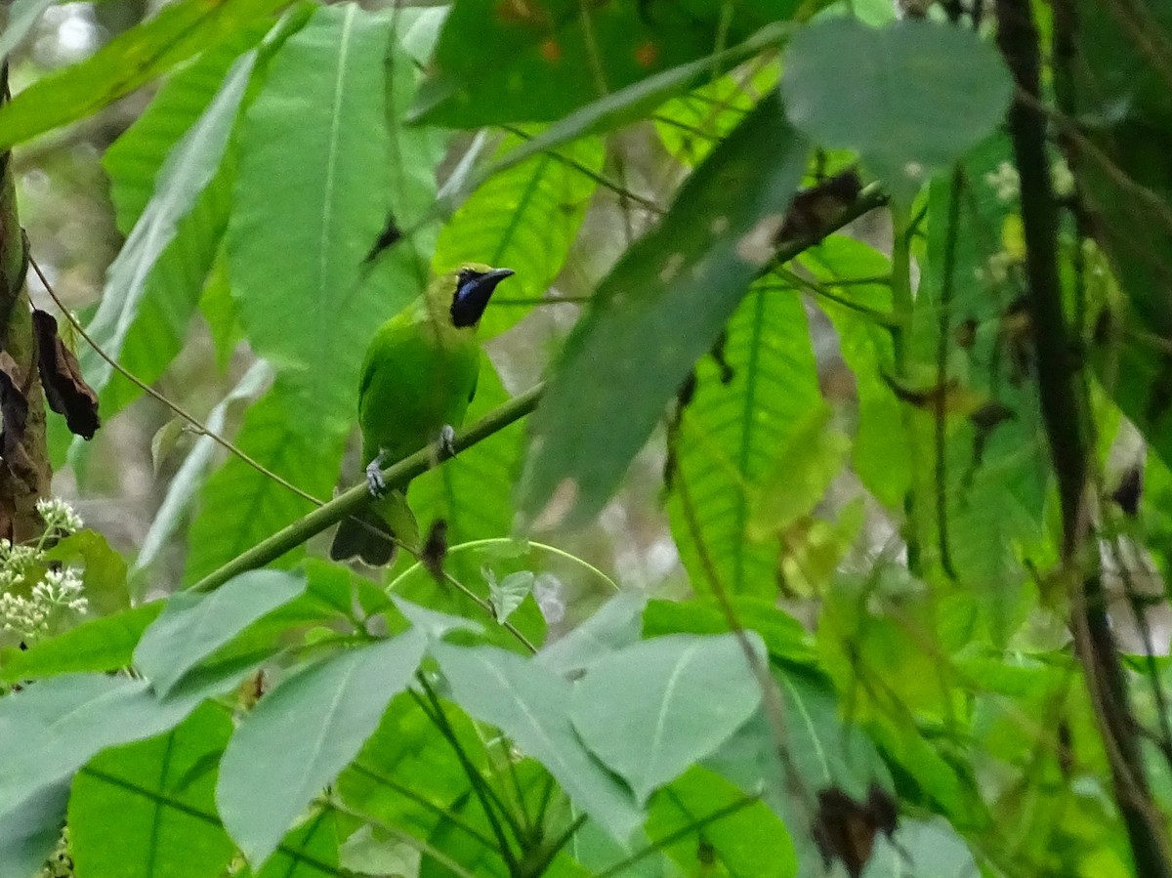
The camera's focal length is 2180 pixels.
The z-distance from the camera to the twig at pixel (364, 497) is 1235 millimetres.
The z-distance from the camera to the point at (781, 397) is 1303 millimetres.
The z-distance from the camera to the broad leaf blade at pixel (321, 212) is 1082 millimetres.
